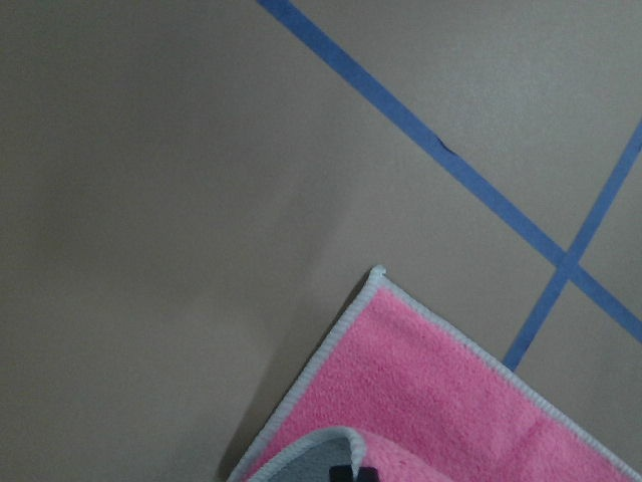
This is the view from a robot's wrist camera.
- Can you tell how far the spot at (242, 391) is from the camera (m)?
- approximately 0.212 m
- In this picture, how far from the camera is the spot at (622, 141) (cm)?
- approximately 26.4 cm
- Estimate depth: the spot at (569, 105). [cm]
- approximately 25.3 cm
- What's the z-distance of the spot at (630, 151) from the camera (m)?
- approximately 0.266 m
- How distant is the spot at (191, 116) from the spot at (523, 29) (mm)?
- approximately 177 mm
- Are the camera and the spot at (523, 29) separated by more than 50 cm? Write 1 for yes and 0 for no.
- 0
